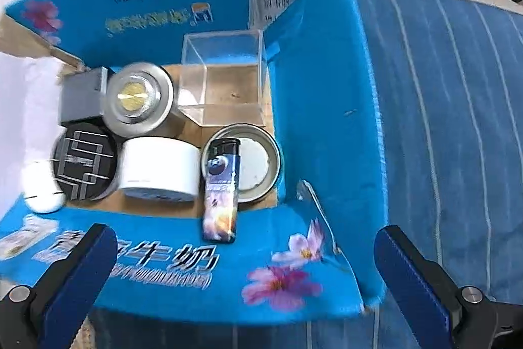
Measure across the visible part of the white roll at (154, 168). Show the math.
Real size ≈ 6.6 cm
Opposite edges: (119, 166), (200, 172)
Size in pixels = √((200 - 119)² + (172 - 166)²) = 81 px
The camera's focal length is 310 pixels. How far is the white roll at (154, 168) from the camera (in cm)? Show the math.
Distance = focal length · real size / size in pixels = 310 · 6.6 / 81 = 25.3 cm
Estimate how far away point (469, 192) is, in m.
0.26
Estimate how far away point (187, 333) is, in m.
0.25
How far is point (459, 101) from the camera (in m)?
0.28
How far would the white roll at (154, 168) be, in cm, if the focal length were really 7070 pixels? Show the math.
Distance = focal length · real size / size in pixels = 7070 · 6.6 / 81 = 576.1 cm
